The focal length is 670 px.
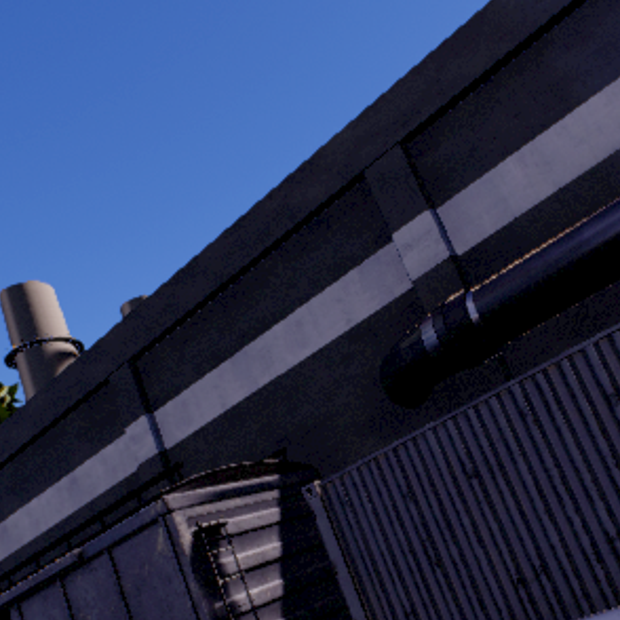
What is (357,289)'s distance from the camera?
45.1ft

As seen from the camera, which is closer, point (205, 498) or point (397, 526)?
point (397, 526)

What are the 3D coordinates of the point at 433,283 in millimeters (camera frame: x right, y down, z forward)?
(2317, -448, 12384)

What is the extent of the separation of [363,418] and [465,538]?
670 centimetres

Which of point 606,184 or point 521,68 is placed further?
point 521,68

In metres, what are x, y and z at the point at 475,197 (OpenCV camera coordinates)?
(3.03, -1.99, 12.21)

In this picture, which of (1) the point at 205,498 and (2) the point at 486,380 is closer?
(1) the point at 205,498

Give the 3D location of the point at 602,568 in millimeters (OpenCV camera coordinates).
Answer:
(2745, 2426, 5746)

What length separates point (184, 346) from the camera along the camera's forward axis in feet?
55.5

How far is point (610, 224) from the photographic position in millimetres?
9152

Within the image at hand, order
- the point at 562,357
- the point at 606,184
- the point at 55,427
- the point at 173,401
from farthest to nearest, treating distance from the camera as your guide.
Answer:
the point at 55,427 > the point at 173,401 > the point at 606,184 > the point at 562,357

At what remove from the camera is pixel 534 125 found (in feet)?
38.1

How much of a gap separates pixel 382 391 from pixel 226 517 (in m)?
4.59

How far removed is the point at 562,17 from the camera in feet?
37.4

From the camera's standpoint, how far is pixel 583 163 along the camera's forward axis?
432 inches

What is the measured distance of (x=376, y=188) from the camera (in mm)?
13380

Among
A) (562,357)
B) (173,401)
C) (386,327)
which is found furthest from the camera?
(173,401)

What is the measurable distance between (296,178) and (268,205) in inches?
35.1

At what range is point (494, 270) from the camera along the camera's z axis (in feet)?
38.8

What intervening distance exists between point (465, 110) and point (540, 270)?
4.10m

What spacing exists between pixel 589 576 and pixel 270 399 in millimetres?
9825

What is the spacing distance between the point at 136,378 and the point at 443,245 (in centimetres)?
911

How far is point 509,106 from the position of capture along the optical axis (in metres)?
11.9
